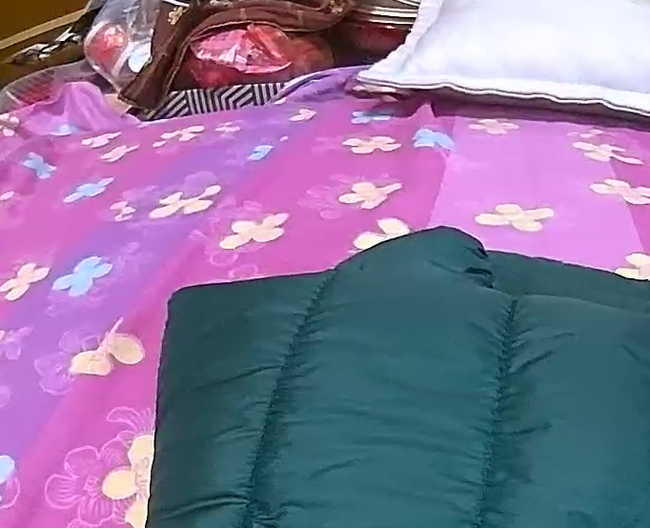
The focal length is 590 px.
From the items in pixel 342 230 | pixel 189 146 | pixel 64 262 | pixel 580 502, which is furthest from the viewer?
pixel 189 146

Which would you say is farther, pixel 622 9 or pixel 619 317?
pixel 622 9

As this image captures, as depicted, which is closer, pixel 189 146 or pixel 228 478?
pixel 228 478

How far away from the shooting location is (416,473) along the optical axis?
11.0cm

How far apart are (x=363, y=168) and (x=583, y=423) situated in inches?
11.84

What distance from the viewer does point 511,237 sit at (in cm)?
29.5

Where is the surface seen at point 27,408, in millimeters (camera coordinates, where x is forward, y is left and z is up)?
(232, 135, -53)

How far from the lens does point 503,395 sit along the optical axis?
4.82 inches

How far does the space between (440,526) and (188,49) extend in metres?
0.71

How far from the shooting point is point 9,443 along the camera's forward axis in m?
0.21

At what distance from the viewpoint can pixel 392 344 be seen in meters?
0.14

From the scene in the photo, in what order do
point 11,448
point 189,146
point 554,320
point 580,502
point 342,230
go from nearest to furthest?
point 580,502
point 554,320
point 11,448
point 342,230
point 189,146

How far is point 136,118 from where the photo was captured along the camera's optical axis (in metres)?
0.73

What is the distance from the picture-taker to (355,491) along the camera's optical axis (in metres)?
0.11

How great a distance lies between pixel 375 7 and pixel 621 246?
53.0 cm

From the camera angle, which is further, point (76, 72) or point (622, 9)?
point (76, 72)

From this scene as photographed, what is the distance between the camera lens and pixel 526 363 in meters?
0.13

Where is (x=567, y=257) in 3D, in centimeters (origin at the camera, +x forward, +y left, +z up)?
(27.4, -11.9, 0.6)

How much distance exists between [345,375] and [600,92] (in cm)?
42.5

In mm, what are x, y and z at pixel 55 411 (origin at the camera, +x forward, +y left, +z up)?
(226, 117, -53)

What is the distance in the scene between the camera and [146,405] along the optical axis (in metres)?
0.22

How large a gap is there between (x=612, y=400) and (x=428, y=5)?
63.2 centimetres

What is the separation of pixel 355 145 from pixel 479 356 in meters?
0.33
